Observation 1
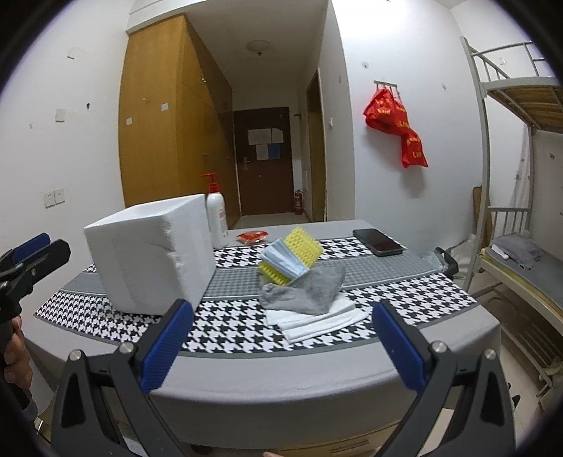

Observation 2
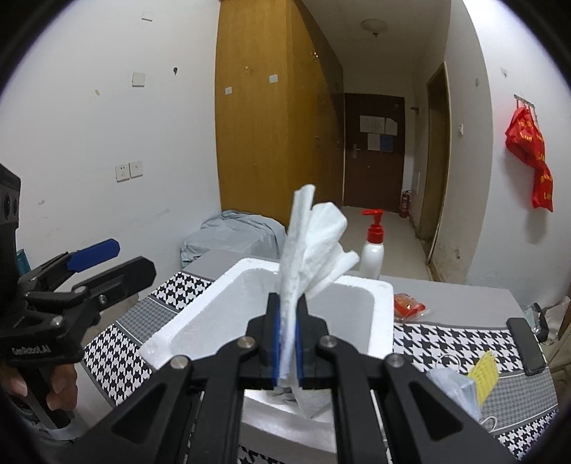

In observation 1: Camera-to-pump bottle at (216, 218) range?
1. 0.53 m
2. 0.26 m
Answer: 1. 0.53 m
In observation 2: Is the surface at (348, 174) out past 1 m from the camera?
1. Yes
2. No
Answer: 1. Yes
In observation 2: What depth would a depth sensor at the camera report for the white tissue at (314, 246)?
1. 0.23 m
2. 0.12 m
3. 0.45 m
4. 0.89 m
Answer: 2. 0.12 m
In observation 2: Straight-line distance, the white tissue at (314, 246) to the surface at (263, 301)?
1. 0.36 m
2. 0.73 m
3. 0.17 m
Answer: 3. 0.17 m
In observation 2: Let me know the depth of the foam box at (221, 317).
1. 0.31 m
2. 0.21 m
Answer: 2. 0.21 m
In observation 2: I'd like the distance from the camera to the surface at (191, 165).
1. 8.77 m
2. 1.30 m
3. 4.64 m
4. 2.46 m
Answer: 2. 1.30 m
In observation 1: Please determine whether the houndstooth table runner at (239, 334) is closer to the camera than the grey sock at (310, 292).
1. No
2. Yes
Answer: 2. Yes
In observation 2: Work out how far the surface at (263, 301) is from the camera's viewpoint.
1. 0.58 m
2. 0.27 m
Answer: 2. 0.27 m
